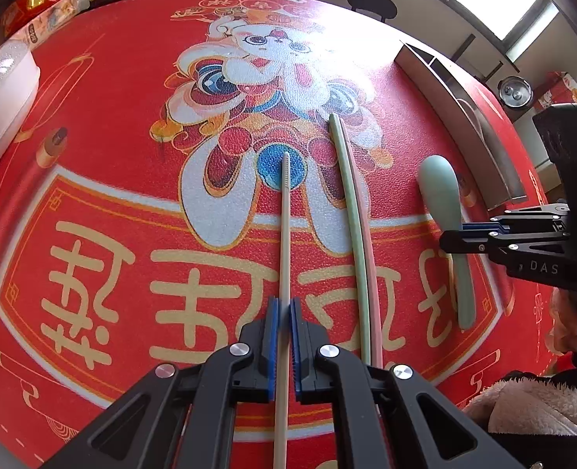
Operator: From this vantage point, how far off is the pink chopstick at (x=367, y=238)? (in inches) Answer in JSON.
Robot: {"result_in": 6.0}
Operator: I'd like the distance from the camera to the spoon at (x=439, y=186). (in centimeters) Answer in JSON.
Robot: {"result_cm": 15.9}
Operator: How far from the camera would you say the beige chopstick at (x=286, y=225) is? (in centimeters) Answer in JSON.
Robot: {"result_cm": 14.7}
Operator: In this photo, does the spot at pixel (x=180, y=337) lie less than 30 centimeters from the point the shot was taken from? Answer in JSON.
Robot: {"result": true}
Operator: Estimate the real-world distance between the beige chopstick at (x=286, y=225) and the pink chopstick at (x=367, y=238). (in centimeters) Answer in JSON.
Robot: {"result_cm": 5.4}
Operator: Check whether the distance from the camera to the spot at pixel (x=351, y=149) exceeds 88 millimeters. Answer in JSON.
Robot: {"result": true}
